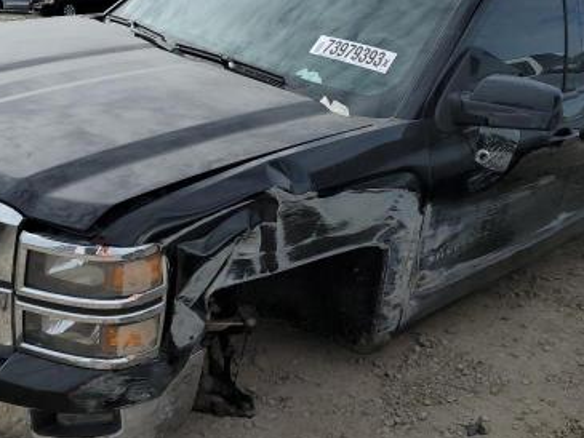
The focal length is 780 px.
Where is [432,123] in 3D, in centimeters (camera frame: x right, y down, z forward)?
(50, -34, 280)

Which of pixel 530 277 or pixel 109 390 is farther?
pixel 530 277

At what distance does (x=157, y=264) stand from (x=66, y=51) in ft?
4.54

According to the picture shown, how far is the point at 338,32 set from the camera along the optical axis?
10.0 feet

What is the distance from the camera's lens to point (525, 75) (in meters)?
3.30

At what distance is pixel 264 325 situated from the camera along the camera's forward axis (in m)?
3.39

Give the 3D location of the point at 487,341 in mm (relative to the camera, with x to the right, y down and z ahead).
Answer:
(901, 563, 3721)

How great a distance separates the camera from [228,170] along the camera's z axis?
2.18 meters

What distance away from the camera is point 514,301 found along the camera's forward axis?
417 centimetres

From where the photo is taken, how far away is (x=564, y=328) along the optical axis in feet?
13.1

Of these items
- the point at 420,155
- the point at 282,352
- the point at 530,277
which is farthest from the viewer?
the point at 530,277

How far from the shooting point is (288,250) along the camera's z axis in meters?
2.37

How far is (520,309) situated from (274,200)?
7.40 ft

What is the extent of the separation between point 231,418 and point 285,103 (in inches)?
44.4

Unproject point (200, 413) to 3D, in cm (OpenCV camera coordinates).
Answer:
(-32, 68, 278)

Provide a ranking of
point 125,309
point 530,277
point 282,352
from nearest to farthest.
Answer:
1. point 125,309
2. point 282,352
3. point 530,277

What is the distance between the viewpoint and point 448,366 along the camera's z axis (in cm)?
343

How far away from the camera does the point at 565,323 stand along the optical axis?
13.2ft

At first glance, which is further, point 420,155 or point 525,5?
point 525,5

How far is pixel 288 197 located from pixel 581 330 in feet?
7.58

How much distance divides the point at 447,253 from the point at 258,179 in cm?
115

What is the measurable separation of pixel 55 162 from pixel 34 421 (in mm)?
696

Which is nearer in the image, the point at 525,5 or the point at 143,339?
the point at 143,339
